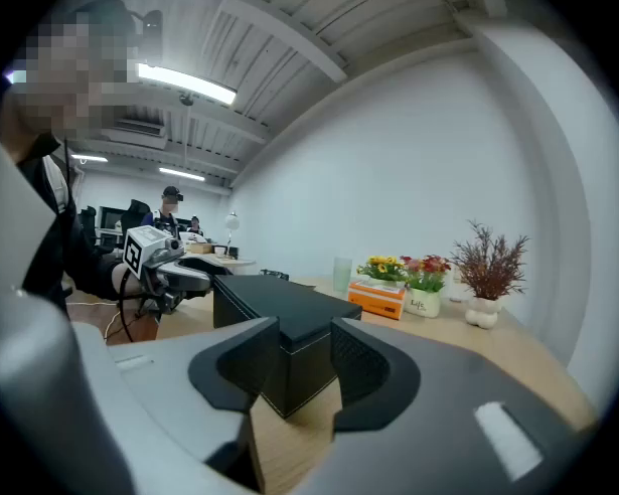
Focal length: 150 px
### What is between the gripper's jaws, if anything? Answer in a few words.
A black box with visible stitching

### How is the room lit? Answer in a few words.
Brightly, by ceiling strip lights

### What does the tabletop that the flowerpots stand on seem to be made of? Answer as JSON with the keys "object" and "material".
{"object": "tabletop", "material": "wood or wood-look laminate"}

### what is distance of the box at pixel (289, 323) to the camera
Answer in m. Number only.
0.12

